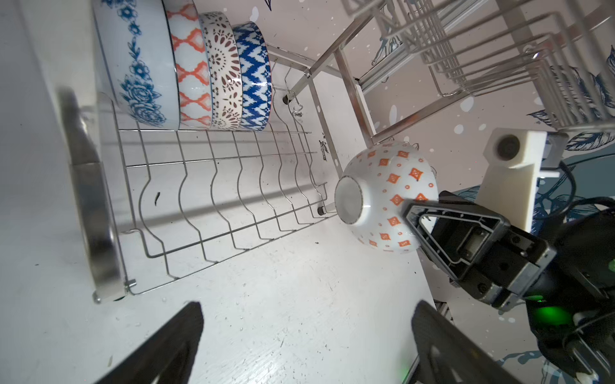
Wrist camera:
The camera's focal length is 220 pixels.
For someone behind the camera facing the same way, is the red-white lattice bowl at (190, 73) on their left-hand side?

yes

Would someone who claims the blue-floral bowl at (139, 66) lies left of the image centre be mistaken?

no

